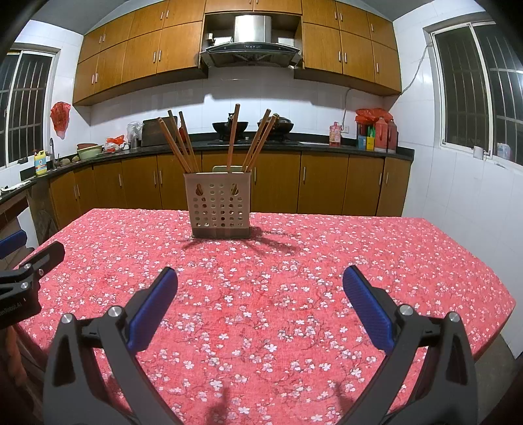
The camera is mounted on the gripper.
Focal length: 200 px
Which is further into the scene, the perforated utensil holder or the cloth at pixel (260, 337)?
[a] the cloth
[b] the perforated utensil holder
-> b
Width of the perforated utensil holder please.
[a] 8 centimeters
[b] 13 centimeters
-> b
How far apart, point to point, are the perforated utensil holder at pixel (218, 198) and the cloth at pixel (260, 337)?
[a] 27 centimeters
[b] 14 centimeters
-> a
